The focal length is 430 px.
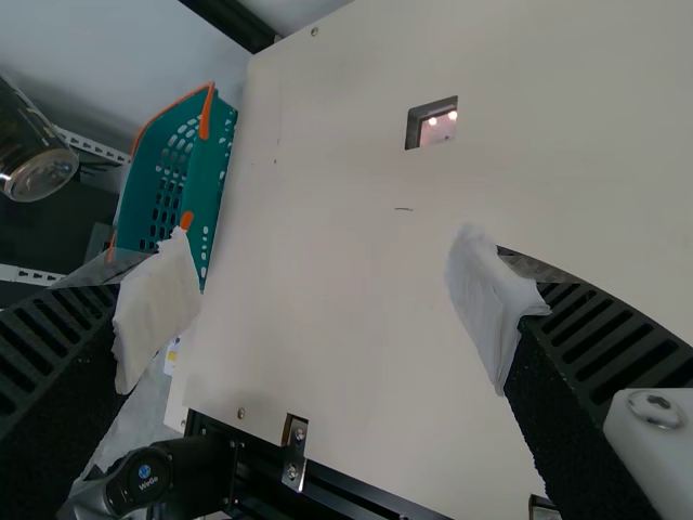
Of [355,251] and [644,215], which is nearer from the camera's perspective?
[644,215]

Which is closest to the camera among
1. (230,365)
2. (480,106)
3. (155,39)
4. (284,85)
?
(480,106)

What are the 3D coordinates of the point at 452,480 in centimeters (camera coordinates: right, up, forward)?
(9.1, -19.2, 36.7)

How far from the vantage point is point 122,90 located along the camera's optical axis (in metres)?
1.047

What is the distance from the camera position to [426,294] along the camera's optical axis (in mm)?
426

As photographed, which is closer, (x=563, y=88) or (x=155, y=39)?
(x=563, y=88)

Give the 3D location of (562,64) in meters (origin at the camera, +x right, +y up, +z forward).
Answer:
(0.194, 0.176, 0.381)

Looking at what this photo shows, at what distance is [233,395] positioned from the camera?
58.7cm

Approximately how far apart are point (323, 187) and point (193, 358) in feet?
1.152

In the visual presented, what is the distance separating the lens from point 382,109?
51.6cm

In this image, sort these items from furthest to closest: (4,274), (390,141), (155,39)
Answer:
(4,274) > (155,39) > (390,141)

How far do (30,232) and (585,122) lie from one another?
125.7cm

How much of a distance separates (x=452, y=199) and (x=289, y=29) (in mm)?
502

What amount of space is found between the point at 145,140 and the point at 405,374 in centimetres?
76.1

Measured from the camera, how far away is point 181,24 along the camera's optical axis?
77.3 cm

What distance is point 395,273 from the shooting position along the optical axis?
17.91 inches

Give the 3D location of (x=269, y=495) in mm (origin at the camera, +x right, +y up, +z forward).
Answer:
(-95, -286, 512)

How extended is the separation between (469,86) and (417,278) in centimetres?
20.8

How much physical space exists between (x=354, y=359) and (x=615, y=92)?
0.347 meters

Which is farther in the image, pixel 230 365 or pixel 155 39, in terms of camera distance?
pixel 155 39

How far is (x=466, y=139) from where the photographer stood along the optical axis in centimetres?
43.2

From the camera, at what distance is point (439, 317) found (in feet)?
1.349

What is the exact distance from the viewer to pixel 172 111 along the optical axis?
0.854 metres
